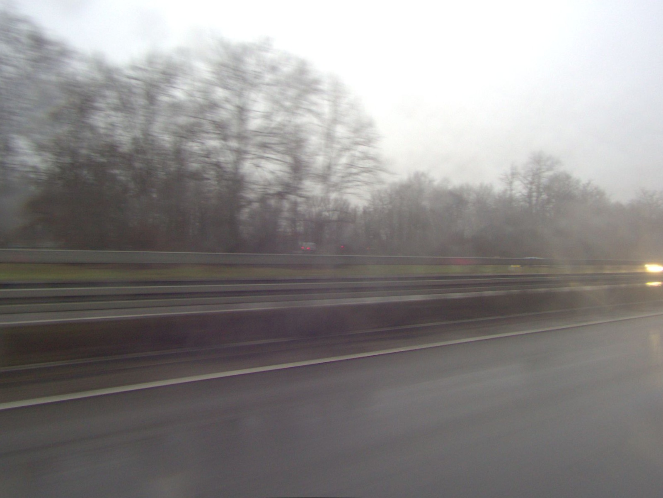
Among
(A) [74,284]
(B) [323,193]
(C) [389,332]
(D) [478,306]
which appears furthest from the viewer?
(B) [323,193]

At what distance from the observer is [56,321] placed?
239 inches

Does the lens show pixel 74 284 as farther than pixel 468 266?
No

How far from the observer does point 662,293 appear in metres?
15.0

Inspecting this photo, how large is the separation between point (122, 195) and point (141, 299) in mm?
27372

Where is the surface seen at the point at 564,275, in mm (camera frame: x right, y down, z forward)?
(6920, 761, 12453)

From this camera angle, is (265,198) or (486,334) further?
(265,198)

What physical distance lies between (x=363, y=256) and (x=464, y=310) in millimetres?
2617

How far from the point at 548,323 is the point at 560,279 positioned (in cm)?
431

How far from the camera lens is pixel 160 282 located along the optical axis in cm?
665

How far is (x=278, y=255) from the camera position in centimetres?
753

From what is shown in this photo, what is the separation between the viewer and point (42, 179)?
88.9 feet

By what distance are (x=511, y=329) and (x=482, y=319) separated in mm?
1026

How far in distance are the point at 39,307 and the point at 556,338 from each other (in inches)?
321

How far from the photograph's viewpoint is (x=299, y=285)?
24.7ft

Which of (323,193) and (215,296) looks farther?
(323,193)

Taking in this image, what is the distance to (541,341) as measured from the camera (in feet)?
22.9

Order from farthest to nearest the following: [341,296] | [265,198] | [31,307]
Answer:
1. [265,198]
2. [341,296]
3. [31,307]

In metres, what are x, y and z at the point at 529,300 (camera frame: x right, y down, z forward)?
(4.92, 1.22, 10.40)

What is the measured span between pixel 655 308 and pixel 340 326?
10.1 m

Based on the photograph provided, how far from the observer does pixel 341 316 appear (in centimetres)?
694

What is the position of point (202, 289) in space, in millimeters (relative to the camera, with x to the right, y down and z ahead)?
(-2083, 619, 6506)

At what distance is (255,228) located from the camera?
4799 cm
